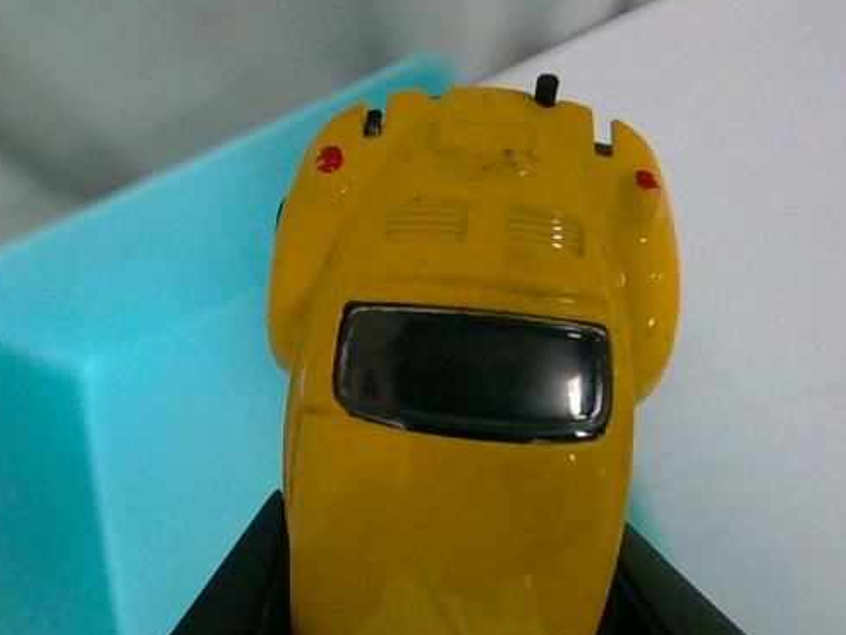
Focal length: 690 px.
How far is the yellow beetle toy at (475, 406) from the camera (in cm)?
7.0
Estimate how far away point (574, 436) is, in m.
0.066
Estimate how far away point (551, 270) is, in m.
0.068
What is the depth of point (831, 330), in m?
0.278
